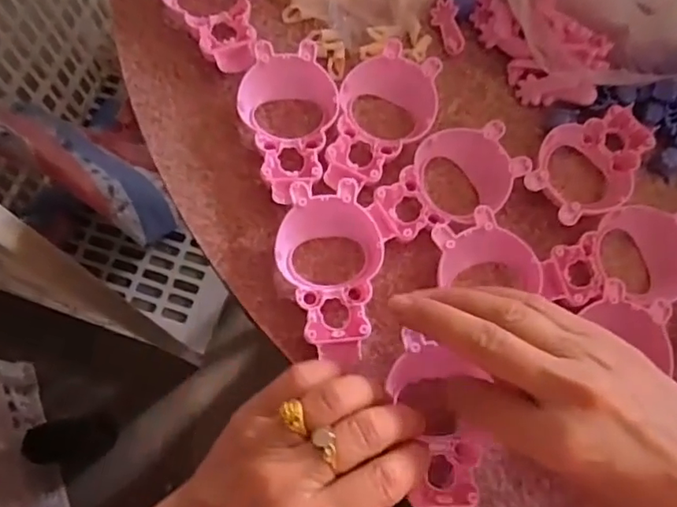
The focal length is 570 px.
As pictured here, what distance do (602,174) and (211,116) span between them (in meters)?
0.263

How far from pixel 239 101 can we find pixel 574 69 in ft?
0.699

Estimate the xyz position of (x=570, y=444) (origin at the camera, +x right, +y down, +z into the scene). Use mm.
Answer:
(93, 77, 228)

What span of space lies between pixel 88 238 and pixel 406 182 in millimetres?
938

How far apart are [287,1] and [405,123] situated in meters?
0.120

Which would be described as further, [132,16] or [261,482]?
[132,16]

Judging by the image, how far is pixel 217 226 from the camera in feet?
1.149

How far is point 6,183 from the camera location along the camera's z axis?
1045 millimetres

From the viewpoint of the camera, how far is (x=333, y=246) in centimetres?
35.1

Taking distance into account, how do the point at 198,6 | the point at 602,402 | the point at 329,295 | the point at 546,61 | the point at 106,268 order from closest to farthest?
the point at 602,402 < the point at 329,295 < the point at 546,61 < the point at 198,6 < the point at 106,268

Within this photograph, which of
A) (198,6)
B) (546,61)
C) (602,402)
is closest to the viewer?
(602,402)

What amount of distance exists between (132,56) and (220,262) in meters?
0.158

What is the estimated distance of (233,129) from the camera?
371 millimetres

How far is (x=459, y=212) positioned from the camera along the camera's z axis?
0.361m

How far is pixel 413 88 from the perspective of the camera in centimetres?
36.8

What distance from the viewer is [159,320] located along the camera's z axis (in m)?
1.061

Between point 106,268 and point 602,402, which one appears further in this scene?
point 106,268

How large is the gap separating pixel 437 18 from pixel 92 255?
91.4 cm

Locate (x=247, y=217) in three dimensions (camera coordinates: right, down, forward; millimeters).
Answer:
(-57, -22, 354)

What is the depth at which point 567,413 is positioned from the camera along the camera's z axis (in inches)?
9.00

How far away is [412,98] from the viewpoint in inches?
14.59

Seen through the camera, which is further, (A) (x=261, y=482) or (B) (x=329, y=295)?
(B) (x=329, y=295)

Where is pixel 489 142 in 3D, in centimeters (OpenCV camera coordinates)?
(9.3, -6.8, 35.2)
